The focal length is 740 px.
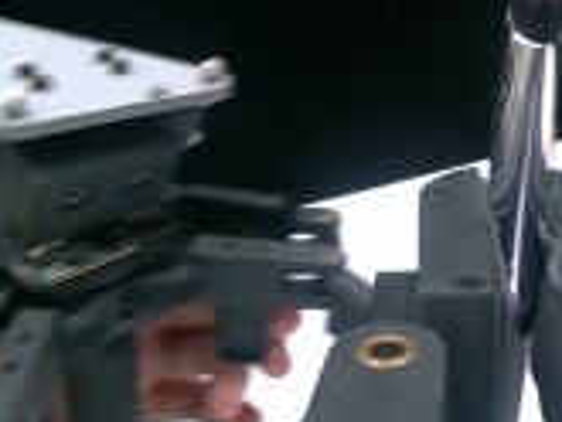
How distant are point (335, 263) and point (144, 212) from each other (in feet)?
0.204

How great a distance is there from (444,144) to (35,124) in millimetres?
1153

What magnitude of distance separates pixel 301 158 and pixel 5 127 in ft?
3.367

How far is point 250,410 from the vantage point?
30.0cm

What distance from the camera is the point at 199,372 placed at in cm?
28.5

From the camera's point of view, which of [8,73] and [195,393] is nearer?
[8,73]

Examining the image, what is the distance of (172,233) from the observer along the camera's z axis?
0.242 metres

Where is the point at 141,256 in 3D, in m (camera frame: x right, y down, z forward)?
(-0.040, 0.013, 0.234)

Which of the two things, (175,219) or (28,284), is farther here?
(175,219)

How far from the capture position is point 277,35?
1.118m

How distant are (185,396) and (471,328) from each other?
23.5cm

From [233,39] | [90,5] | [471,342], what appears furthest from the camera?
[233,39]

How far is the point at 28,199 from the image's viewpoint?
8.66 inches

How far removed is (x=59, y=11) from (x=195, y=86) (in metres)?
0.856

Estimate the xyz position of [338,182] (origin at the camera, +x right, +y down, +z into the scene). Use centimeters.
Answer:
(10.1, -5.0, 126.9)

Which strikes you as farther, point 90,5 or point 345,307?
point 90,5

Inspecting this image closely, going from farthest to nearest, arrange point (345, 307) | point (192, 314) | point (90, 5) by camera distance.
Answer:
point (90, 5) → point (192, 314) → point (345, 307)

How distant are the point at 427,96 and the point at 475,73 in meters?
0.099

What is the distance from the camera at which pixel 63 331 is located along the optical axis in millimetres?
215

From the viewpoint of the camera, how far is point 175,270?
0.238 m

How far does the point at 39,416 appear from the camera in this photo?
197 millimetres

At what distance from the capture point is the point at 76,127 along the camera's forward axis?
215 millimetres

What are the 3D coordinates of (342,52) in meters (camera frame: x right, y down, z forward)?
(0.098, -0.248, 1.161)
